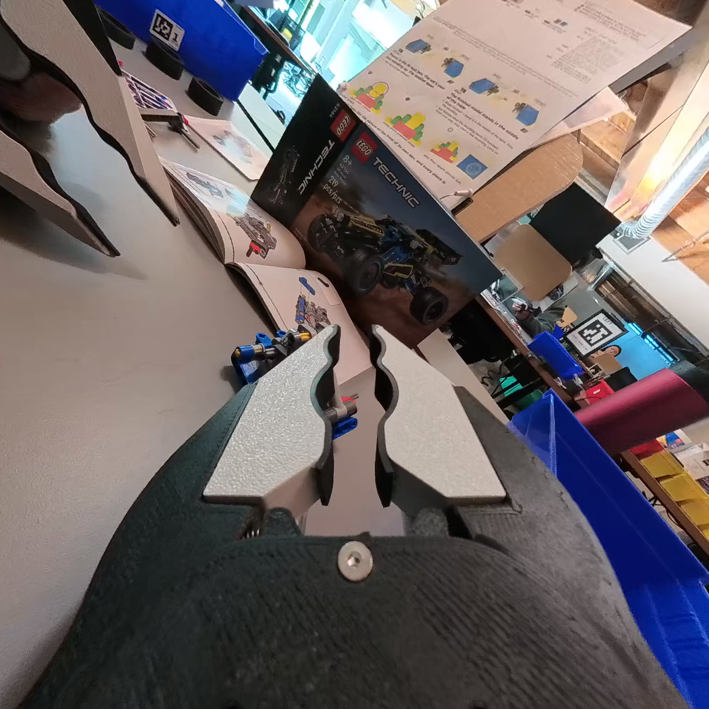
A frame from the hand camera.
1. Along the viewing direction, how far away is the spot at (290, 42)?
130.1 inches
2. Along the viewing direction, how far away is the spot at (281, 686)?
1.5 inches
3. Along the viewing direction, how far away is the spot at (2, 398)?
4.2 inches
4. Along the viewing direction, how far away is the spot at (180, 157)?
11.9 inches
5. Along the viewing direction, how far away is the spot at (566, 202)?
50.6 inches
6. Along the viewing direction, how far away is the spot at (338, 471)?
7.6 inches
